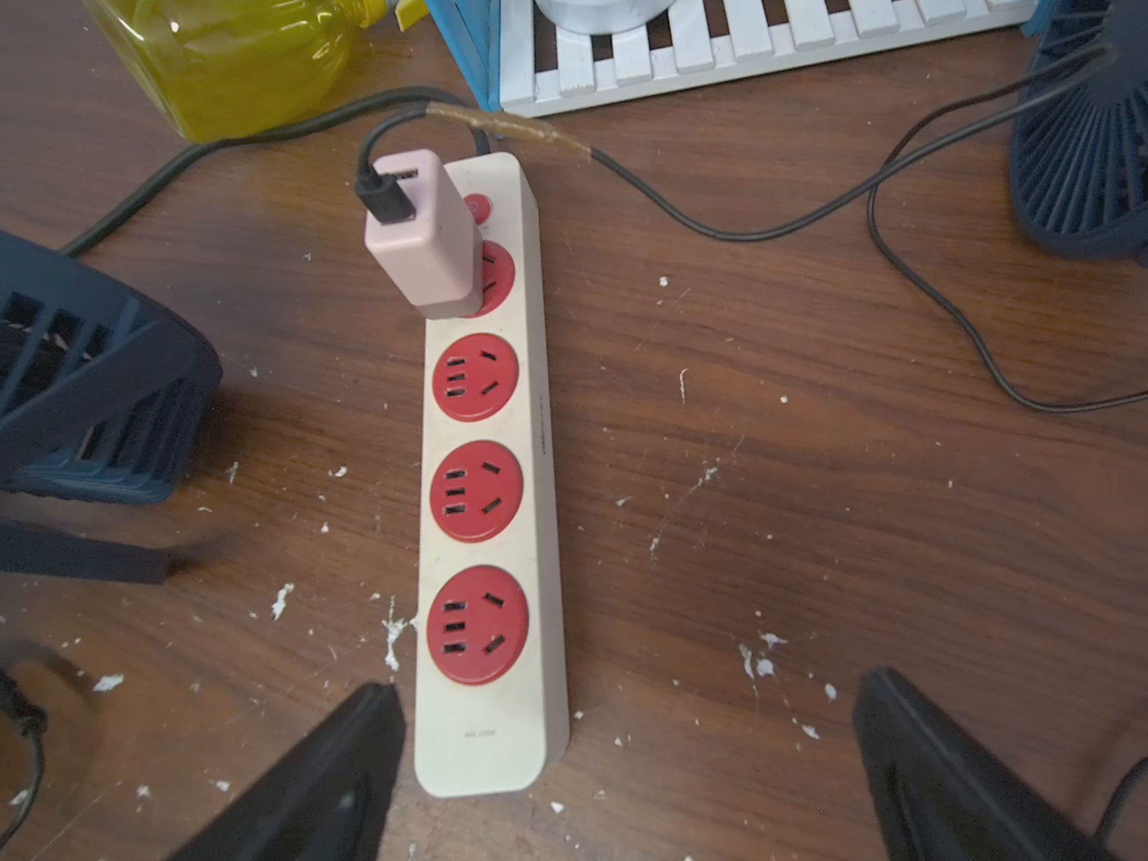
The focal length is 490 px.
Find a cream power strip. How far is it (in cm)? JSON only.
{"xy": [493, 705], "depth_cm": 15.8}
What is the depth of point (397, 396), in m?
0.241
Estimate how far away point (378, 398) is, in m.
0.242
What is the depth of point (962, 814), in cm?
6.6
